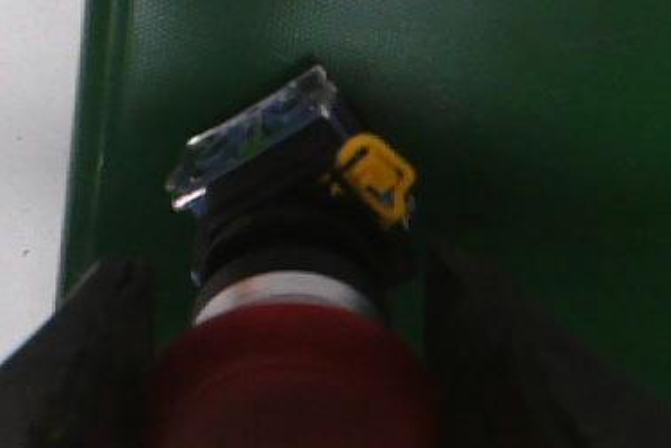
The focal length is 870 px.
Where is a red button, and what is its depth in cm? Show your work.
Location: (293, 407)
Edges: (150, 424), (434, 424)
Apparent span = 434 - 150 = 284 px
Actual span ≈ 3.7 cm
Distance from the camera = focal length × actual span / apparent span = 870 × 3.7 / 284 = 11.3 cm
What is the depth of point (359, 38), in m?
0.176
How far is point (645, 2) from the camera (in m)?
0.177
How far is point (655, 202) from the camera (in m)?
0.187
